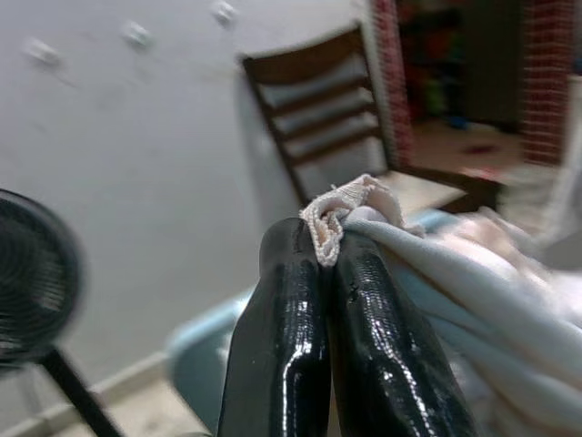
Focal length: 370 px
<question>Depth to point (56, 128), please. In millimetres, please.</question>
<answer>894 mm.</answer>
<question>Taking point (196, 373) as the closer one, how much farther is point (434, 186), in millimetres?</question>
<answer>586 mm.</answer>
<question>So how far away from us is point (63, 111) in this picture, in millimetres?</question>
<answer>889 mm.</answer>
